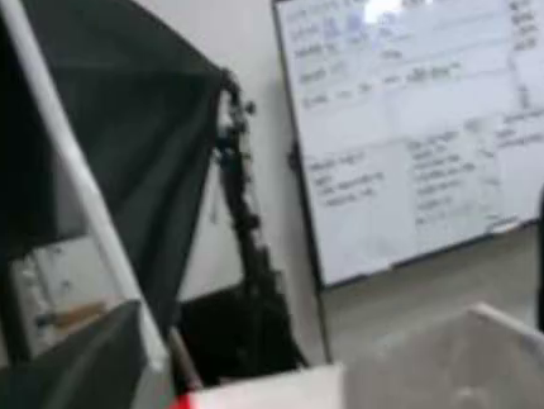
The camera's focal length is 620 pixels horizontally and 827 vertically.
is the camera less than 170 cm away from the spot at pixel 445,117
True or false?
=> false
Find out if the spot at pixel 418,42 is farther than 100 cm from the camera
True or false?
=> true
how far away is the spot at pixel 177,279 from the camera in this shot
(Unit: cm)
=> It's about 121.9 cm away.
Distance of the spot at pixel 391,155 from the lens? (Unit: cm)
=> Depth: 237.9 cm.
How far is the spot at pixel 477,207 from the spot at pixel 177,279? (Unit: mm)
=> Close to 1564 mm.
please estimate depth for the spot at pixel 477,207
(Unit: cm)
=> Depth: 241.3 cm.
